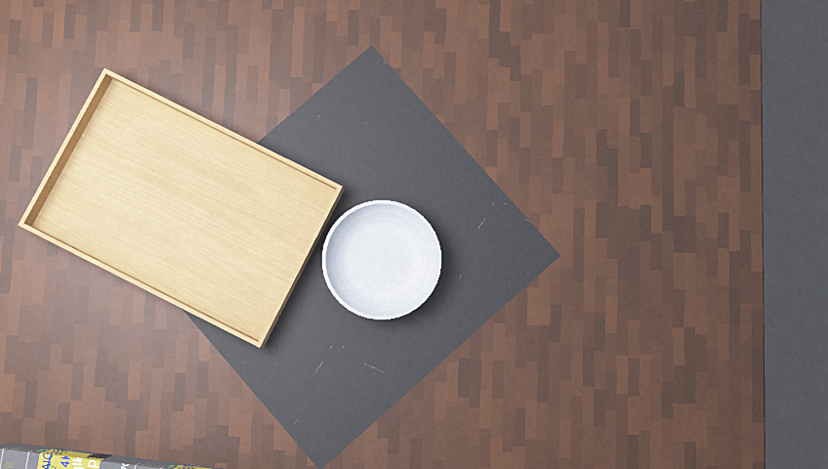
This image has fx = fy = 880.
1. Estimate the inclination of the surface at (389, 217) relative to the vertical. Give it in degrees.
51
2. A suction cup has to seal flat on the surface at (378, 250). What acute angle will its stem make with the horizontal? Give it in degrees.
90
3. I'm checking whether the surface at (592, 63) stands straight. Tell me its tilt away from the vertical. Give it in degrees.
90
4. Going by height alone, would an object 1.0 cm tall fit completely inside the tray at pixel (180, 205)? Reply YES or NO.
YES
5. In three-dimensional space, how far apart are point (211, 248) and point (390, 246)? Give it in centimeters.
16.0
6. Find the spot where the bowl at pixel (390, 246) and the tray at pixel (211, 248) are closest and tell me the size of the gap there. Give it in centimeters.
0.8
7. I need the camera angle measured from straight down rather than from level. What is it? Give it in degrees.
6
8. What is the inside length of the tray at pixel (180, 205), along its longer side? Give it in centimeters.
23.1
